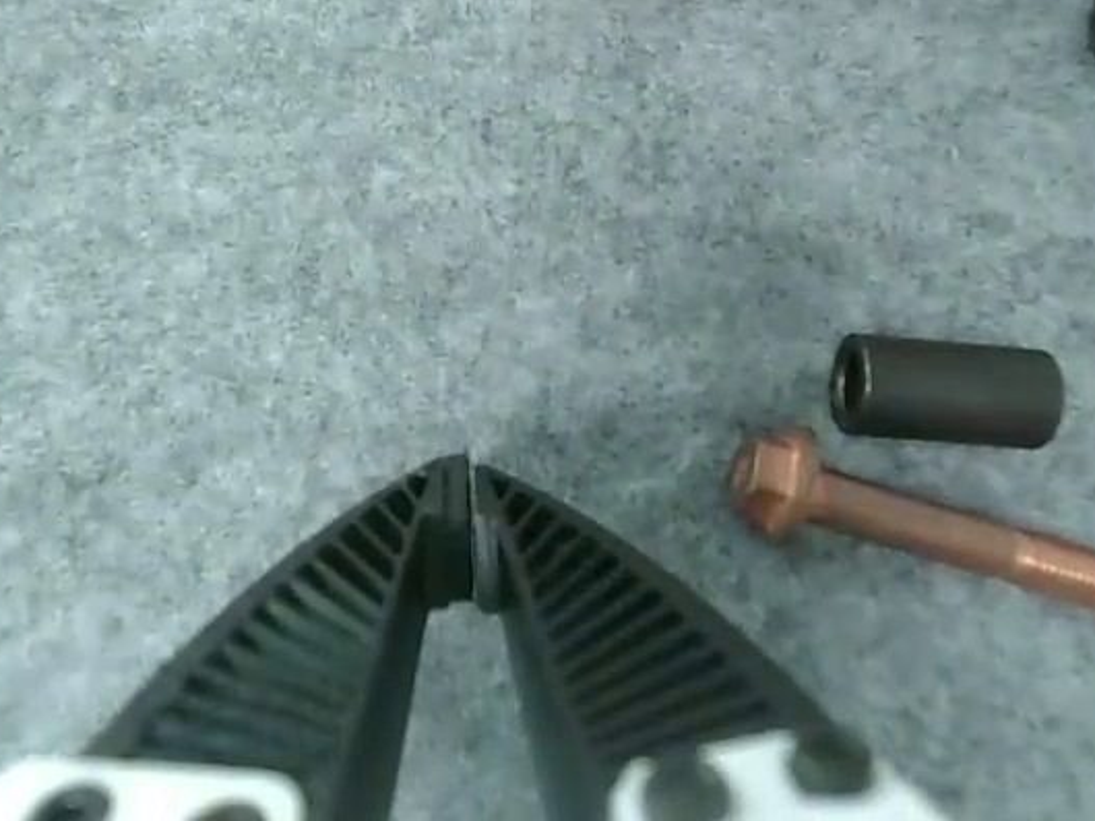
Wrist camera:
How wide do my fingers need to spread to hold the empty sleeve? 0.017 meters
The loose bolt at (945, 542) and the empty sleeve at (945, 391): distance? 0.025 meters
